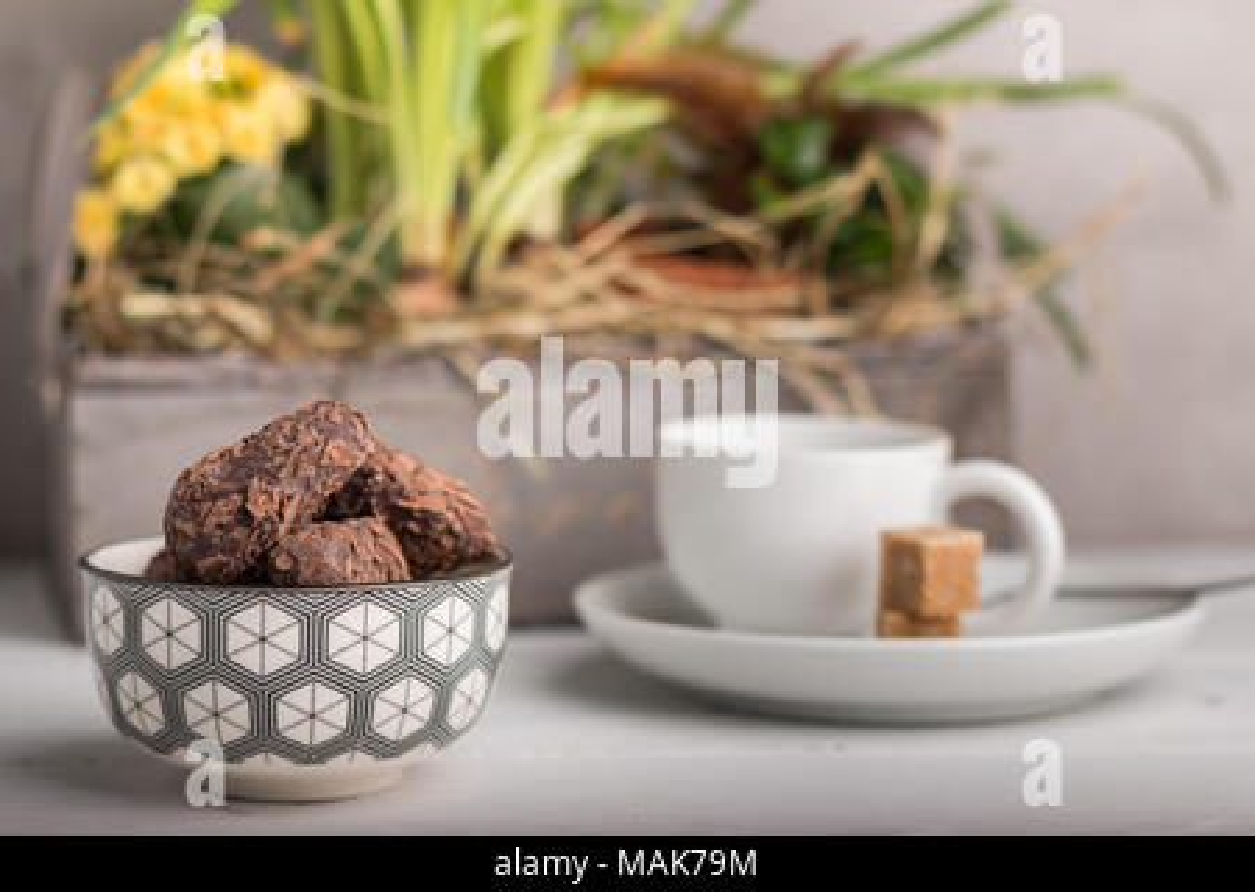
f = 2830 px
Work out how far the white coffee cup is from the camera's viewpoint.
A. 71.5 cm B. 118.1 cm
A.

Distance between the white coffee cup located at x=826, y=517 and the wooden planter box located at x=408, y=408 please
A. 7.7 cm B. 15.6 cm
B.

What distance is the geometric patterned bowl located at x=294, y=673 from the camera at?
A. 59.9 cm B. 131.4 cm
A.

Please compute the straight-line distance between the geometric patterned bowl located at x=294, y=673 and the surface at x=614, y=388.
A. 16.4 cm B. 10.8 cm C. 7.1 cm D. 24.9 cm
D.

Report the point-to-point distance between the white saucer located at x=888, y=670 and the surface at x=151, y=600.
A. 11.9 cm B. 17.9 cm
B.

